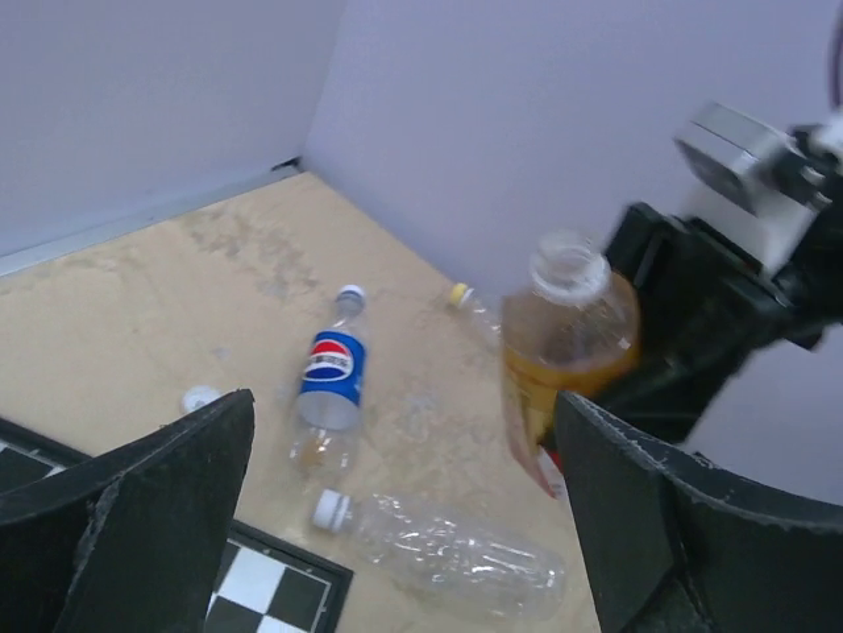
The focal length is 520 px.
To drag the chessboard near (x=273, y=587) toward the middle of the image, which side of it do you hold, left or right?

Right

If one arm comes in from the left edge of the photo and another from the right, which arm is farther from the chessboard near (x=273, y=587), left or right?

Right

